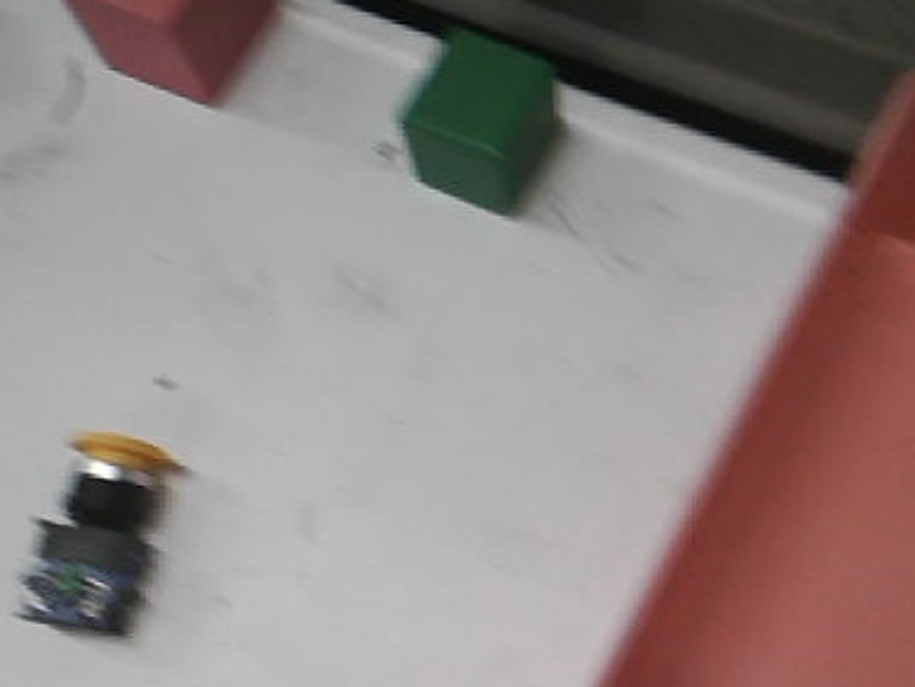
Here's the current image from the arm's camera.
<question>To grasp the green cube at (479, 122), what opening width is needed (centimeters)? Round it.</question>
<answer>6</answer>
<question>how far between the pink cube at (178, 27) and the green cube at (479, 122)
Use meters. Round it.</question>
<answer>0.13</answer>
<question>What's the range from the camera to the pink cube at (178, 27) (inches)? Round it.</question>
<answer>20</answer>
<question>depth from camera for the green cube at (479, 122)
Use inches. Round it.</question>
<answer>19</answer>
